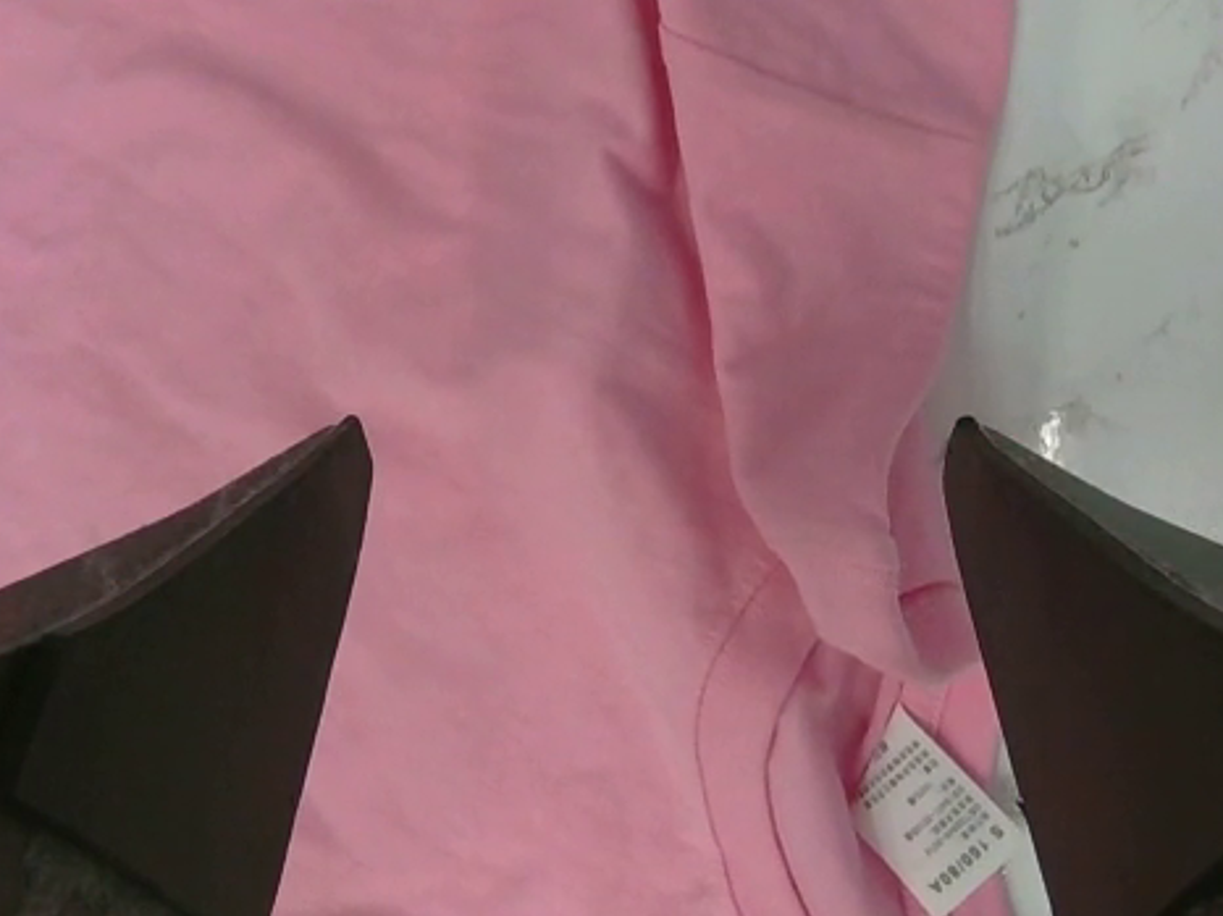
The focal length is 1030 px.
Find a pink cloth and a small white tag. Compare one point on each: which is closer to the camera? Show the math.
Pink cloth: at (489, 69), depth ≈ 28.0 cm
Small white tag: at (925, 817), depth ≈ 25.2 cm
Comparison: 25.2 < 28.0
Answer: small white tag
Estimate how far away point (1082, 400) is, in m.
0.244
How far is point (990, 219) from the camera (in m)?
0.249
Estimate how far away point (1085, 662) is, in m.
0.101
